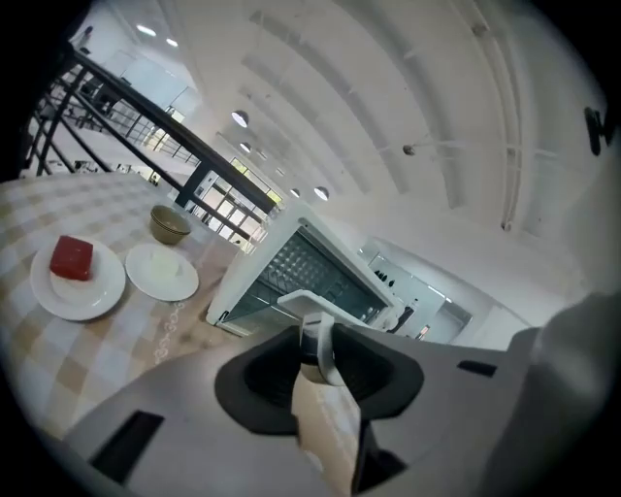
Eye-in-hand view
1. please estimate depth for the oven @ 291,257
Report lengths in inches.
It's roughly 9 inches from the lens.
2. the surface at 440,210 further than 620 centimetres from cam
No.
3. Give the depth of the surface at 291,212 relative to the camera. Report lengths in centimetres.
Estimated at 19 centimetres.
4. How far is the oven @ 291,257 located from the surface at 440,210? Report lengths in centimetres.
378 centimetres
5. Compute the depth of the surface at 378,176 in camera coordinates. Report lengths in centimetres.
362 centimetres, roughly.
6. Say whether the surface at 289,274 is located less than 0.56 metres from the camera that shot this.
Yes.
